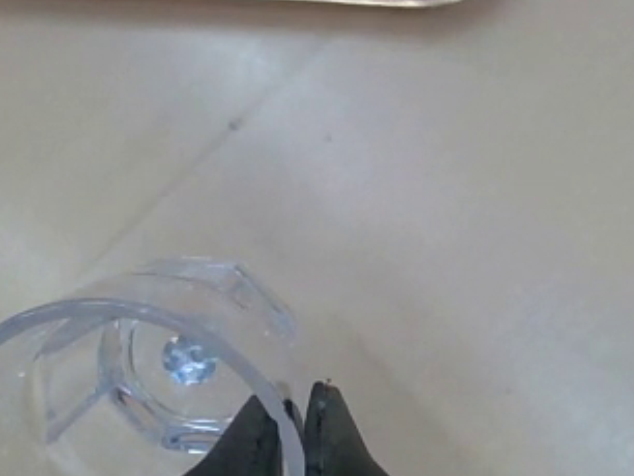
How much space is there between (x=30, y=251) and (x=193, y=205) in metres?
0.065

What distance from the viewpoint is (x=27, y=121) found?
0.310 meters

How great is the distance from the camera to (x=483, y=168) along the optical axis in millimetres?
285

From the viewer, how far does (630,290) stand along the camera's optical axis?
275 millimetres

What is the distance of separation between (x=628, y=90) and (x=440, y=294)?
9.4cm

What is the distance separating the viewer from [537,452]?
0.276 meters

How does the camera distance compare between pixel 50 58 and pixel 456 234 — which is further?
pixel 50 58

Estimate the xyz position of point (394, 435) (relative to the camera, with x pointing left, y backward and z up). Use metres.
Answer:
(-0.027, -0.283, -0.070)

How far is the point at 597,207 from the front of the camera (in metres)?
0.278

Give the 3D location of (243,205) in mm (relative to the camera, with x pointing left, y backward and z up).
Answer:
(26, -296, 11)

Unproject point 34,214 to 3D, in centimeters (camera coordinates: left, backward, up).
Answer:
(10.6, -30.8, 0.8)

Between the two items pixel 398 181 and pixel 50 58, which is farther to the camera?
pixel 50 58

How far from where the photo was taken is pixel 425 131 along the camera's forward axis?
288 mm

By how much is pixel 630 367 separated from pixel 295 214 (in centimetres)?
12.7

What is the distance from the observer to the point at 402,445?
283 millimetres

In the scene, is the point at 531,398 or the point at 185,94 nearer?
the point at 531,398

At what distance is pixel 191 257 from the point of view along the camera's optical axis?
29.8cm

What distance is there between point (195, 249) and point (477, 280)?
0.101 m

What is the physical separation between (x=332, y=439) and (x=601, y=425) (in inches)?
7.55

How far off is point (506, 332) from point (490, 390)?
0.068 feet

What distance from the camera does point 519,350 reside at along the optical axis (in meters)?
0.279
